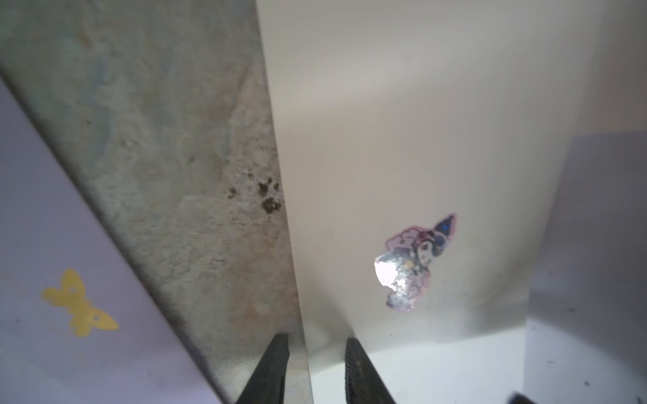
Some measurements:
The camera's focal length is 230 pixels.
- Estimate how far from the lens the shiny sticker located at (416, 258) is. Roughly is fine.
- 3 inches
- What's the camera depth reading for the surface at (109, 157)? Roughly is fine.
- 3 inches
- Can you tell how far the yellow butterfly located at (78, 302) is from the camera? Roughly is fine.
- 3 inches
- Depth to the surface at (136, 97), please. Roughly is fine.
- 3 inches
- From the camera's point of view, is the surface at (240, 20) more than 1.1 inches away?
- yes
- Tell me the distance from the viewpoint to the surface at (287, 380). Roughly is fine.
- 4 inches
